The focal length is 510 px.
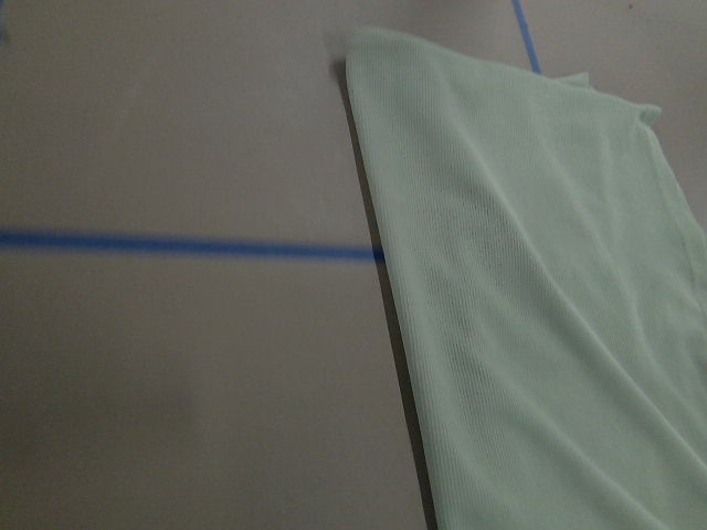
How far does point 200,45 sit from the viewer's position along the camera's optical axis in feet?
0.98

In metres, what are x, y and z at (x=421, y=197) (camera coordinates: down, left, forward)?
(-0.045, -0.042, 0.323)

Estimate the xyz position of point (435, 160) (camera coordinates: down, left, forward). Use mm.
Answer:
(-71, -54, 338)

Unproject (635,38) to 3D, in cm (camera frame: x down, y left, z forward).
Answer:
(-23.8, -29.2, 53.0)

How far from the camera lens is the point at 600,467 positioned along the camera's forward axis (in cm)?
32.3

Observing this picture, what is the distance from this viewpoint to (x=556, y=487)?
304 mm

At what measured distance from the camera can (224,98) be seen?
0.963 ft

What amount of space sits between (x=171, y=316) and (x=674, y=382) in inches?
14.12

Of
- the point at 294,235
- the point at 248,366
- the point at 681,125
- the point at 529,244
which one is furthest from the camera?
the point at 681,125

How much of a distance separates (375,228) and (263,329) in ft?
0.31

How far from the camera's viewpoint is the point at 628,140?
458 mm

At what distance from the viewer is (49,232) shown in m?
0.23

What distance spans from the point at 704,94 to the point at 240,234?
0.55 meters

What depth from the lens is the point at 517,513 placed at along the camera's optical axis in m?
0.29

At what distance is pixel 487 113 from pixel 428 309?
171 mm

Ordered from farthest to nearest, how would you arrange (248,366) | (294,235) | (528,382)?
(528,382) → (294,235) → (248,366)

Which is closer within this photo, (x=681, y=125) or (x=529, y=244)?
(x=529, y=244)

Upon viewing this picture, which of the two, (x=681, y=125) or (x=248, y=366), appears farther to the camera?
(x=681, y=125)

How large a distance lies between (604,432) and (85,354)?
31.0 centimetres

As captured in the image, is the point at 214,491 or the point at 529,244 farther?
the point at 529,244

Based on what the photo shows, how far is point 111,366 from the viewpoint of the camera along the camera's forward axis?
22.4cm

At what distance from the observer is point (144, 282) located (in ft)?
0.79

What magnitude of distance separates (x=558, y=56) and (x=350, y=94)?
9.23 inches
